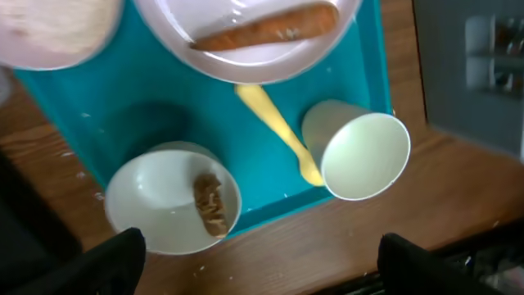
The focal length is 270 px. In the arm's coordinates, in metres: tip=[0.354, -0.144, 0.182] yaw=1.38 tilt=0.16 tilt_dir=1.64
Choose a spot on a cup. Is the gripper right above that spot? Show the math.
Cup: pixel (357, 140)
Going straight down, the gripper lands at: (232, 106)
Gap right in the picture ≈ 0.102 m
Gap up in the picture ≈ -0.015 m
Picture right, in the arm's axes = (cos(yaw), sin(yaw)) = (cos(1.38), sin(1.38)) = (0.190, 0.982)
Picture up, in the arm's axes = (-sin(yaw), cos(yaw)) = (-0.982, 0.190)
Move = gap right * picture right + gap up * picture up = 0.102 * (0.190, 0.982) + (-0.015) * (-0.982, 0.190) = (0.034, 0.097) m
New position = tip + move = (0.354, -0.144) + (0.034, 0.097) = (0.388, -0.047) m
Distance to move = sqrt(0.034^2 + 0.097^2) = 0.103 m
Lined up (within 0.02 m)? 0.103 >= 0.02, so no
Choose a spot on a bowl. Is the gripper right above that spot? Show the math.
Bowl: pixel (150, 200)
Going straight down, the gripper lands at: (232, 106)
Gap right in the picture ≈ -0.089 m
Gap up in the picture ≈ -0.093 m
Picture right, in the arm's axes = (cos(yaw), sin(yaw)) = (cos(1.38), sin(1.38)) = (0.190, 0.982)
Picture up, in the arm's axes = (-sin(yaw), cos(yaw)) = (-0.982, 0.190)
Move = gap right * picture right + gap up * picture up = -0.089 * (0.190, 0.982) + (-0.093) * (-0.982, 0.190) = (0.074, -0.105) m
New position = tip + move = (0.354, -0.144) + (0.074, -0.105) = (0.428, -0.249) m
Distance to move = sqrt(0.074^2 + (-0.105)^2) = 0.128 m
Lined up (within 0.02 m)? 0.128 >= 0.02, so no
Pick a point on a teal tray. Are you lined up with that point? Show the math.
Teal tray: pixel (132, 102)
Going straight down, the gripper lands at: (232, 106)
Gap right in the picture ≈ -0.094 m
Gap up in the picture ≈ 0.007 m
Picture right, in the arm's axes = (cos(yaw), sin(yaw)) = (cos(1.38), sin(1.38)) = (0.190, 0.982)
Picture up, in the arm's axes = (-sin(yaw), cos(yaw)) = (-0.982, 0.190)
Move = gap right * picture right + gap up * picture up = -0.094 * (0.190, 0.982) + 0.007 * (-0.982, 0.190) = (-0.025, -0.091) m
New position = tip + move = (0.354, -0.144) + (-0.025, -0.091) = (0.329, -0.235) m
Distance to move = sqrt((-0.025)^2 + (-0.091)^2) = 0.094 m
Lined up (within 0.02 m)? 0.094 >= 0.02, so no
